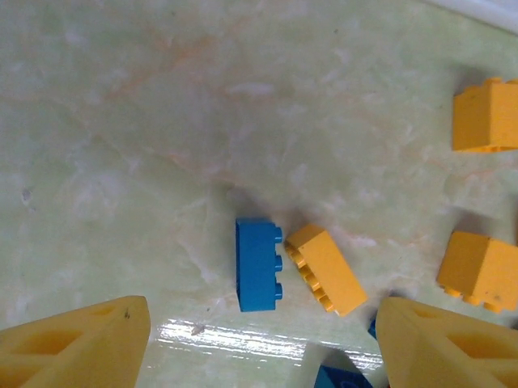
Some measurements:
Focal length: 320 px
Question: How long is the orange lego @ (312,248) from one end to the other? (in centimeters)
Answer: 5.4 centimetres.

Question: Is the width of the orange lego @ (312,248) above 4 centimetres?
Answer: No.

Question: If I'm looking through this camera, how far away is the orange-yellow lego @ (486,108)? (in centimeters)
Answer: 19.3 centimetres.

